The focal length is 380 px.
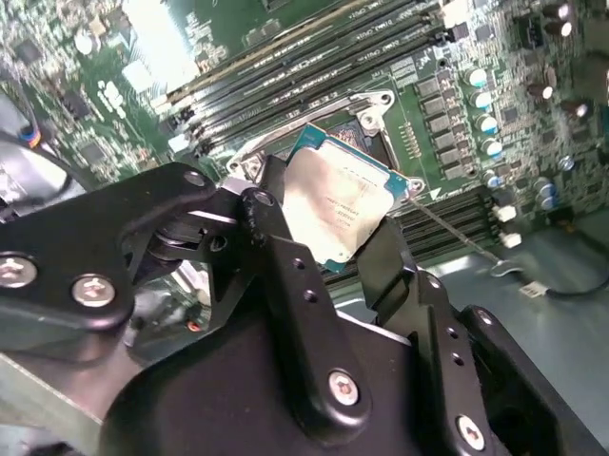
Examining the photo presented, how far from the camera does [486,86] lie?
0.643ft

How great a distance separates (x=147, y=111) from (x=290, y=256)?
16.3 centimetres

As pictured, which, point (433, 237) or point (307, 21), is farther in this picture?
point (433, 237)

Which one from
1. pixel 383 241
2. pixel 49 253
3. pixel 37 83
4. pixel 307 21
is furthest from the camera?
pixel 37 83

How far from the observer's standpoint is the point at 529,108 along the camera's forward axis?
0.660 feet

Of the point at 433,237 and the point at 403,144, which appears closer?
the point at 403,144

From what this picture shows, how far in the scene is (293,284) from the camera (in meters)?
0.082

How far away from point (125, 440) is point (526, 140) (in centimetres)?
23.3

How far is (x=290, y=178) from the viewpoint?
14.4 cm

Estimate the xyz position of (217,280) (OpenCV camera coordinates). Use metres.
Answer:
(-0.025, 0.016, 0.110)

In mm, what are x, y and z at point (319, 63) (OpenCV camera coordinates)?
(8, -83, 192)

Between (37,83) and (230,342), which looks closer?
(230,342)

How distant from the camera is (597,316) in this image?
0.601 feet

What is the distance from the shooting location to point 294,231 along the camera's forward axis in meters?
0.156

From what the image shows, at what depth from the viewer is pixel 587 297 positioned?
0.633ft

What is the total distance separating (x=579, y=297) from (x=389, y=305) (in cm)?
13.4

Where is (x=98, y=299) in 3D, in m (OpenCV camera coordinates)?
(-0.034, 0.012, 0.062)

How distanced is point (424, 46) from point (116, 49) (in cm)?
15.8

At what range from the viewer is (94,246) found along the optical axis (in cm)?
7.1

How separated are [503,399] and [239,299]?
73mm

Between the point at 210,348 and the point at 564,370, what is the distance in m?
0.176

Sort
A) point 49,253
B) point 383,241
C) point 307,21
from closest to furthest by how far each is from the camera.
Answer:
1. point 49,253
2. point 383,241
3. point 307,21

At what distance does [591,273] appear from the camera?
20.0 centimetres
